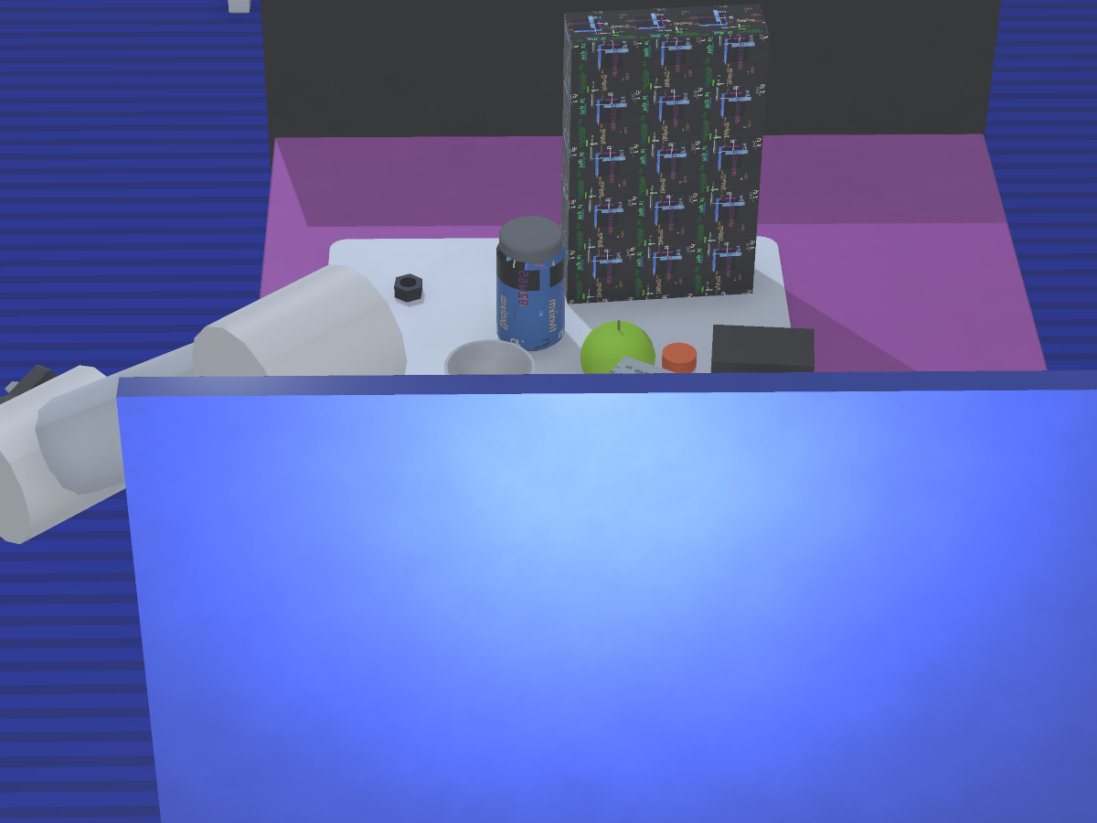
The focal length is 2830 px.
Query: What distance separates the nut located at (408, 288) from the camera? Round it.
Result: about 2.7 m
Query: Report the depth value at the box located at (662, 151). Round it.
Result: about 2.6 m
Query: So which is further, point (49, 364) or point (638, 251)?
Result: point (49, 364)
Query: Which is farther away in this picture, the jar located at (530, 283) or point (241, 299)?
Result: point (241, 299)
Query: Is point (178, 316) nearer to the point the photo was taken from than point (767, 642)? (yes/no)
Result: no
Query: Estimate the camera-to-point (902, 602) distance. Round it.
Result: about 1.8 m
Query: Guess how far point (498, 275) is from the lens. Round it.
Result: about 2.6 m
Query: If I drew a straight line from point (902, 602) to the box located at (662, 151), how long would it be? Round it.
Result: about 0.9 m
